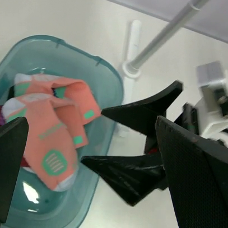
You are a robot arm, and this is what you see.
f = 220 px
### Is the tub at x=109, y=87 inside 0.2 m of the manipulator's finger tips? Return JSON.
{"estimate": false}

